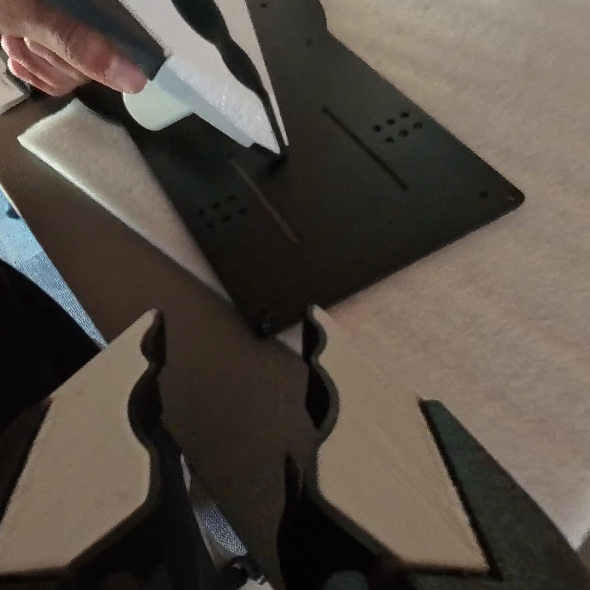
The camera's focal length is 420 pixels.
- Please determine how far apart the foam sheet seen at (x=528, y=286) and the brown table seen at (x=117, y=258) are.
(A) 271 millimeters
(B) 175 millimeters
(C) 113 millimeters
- B
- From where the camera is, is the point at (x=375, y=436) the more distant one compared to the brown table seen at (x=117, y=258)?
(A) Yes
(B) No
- B
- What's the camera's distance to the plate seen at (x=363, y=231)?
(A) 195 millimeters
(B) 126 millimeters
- A
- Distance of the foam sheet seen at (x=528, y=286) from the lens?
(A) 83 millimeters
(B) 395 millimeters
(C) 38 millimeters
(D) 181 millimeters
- D
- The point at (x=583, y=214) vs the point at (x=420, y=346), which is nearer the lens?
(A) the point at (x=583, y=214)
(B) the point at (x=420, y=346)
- B
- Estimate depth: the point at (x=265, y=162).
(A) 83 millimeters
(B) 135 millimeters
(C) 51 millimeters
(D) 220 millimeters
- D
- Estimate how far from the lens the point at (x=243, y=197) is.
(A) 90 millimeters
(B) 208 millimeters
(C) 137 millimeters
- B
